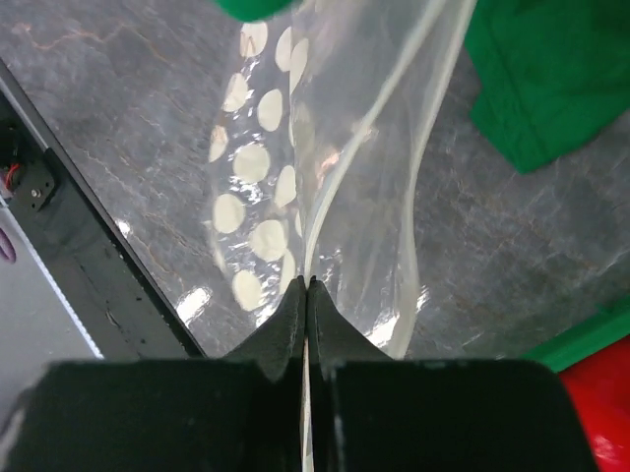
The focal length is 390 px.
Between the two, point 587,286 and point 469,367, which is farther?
point 587,286

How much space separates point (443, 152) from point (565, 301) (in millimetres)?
150

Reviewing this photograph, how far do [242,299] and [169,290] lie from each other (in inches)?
3.85

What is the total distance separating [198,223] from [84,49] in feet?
0.86

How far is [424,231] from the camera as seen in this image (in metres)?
0.33

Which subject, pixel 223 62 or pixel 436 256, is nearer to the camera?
pixel 436 256

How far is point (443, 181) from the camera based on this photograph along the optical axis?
320mm

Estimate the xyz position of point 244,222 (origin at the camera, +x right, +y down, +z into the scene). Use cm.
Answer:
(-7.0, -1.5, 39.2)

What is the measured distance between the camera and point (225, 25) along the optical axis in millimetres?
382

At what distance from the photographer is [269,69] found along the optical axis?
0.37 meters

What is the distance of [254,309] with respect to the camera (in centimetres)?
39.9

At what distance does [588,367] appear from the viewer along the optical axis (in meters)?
0.24

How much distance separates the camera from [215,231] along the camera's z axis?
16.11 inches

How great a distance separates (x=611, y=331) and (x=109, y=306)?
501 millimetres

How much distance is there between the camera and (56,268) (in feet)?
1.66

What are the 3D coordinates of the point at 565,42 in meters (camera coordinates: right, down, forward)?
(0.170, -0.131, 0.256)

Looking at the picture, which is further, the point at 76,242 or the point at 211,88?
the point at 76,242

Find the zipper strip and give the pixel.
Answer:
[381, 100]
